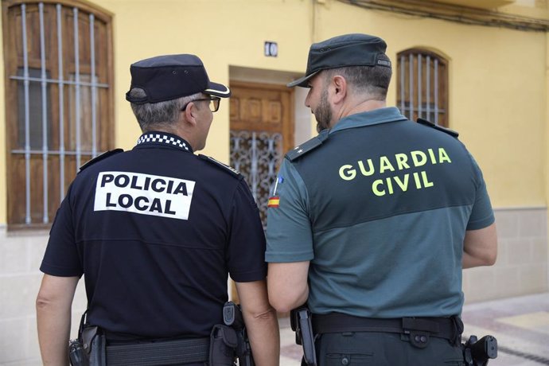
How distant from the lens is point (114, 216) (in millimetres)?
1710

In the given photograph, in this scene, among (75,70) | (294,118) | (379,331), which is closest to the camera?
(379,331)

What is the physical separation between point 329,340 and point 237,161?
3867mm

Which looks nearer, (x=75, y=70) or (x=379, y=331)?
(x=379, y=331)

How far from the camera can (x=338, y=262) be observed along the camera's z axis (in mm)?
1721

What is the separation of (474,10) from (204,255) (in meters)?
5.88

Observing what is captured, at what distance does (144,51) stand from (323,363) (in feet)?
12.0

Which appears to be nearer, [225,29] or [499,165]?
[225,29]

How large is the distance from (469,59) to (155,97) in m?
5.57

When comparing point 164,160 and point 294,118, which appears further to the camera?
point 294,118

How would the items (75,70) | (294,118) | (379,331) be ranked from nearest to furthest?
(379,331) → (75,70) → (294,118)

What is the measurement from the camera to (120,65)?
15.3 feet

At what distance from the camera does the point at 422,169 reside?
5.69ft

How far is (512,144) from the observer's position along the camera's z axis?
269 inches

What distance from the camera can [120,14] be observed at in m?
4.66

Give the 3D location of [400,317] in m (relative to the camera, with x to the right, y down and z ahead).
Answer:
(0.38, 0.41, 1.71)

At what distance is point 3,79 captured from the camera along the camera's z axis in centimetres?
424

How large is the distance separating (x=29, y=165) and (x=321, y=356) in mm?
3424

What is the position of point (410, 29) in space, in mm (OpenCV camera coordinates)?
(1500, -1683, 6152)

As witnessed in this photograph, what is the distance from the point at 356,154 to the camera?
1.71 metres

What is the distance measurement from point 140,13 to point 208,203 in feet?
11.5

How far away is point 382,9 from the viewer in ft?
19.5

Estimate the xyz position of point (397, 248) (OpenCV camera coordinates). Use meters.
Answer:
(0.37, 0.20, 1.70)
